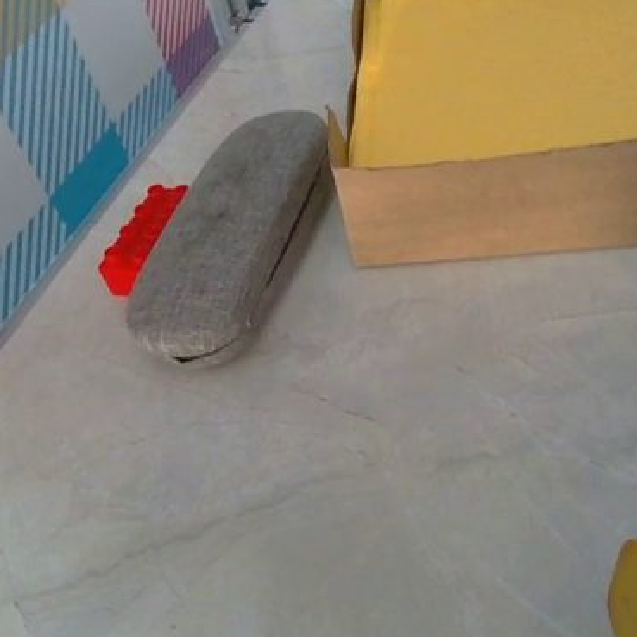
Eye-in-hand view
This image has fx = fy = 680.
* **sideways and up-down gripper shift to the yellow-lined cardboard box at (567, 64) (cm; use signs: + is right and down):** (+15.0, -4.2)
* **the grey case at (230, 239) side relative to gripper (left/right):** left
* **the red brick depth estimate (cm):** 33.9
* **side offset from the gripper to the red brick (cm; use signs: + is right):** -5.9
* **TCP to the grey case along tool axis (cm):** 21.6
